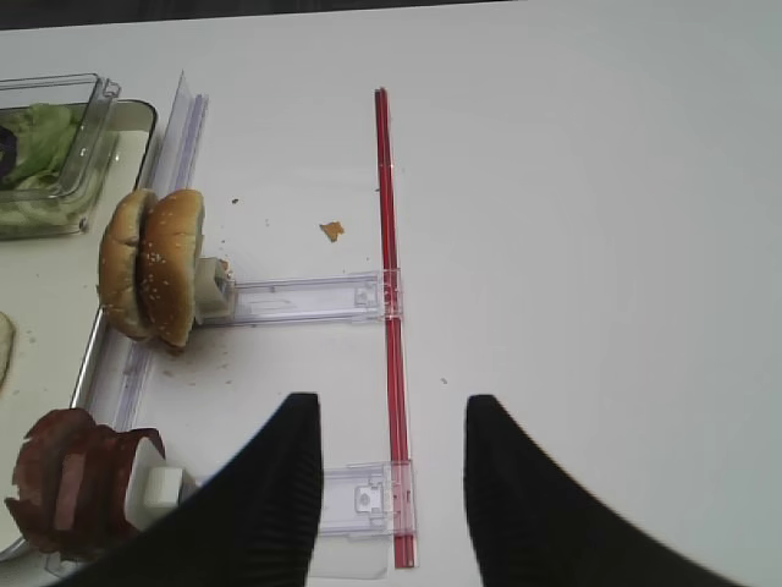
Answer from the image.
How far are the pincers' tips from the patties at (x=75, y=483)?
219 millimeters
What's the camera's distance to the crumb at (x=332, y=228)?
445 millimeters
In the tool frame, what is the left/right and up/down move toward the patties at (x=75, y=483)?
left: 143 millimeters, down: 113 millimeters
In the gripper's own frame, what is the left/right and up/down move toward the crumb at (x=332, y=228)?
left: 44 millimeters, down: 57 millimeters
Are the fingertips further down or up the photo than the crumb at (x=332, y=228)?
down
